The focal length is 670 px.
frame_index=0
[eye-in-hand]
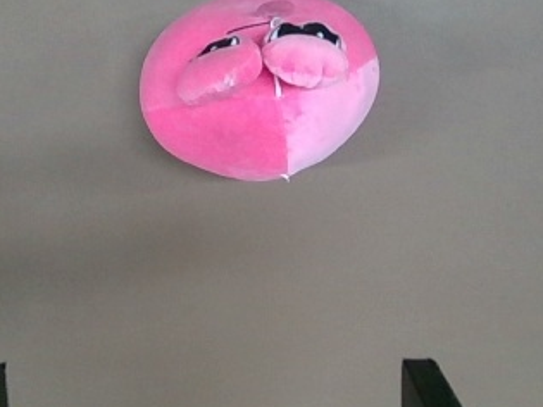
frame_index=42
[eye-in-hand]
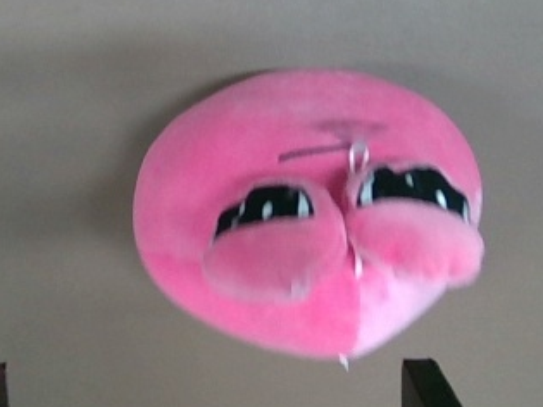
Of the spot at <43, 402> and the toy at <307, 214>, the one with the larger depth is the spot at <43, 402>.
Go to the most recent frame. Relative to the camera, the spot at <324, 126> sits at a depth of thirty-one centimetres.
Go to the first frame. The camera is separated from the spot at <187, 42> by forty-eight centimetres.
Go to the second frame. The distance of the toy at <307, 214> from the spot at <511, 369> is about twenty-nine centimetres.
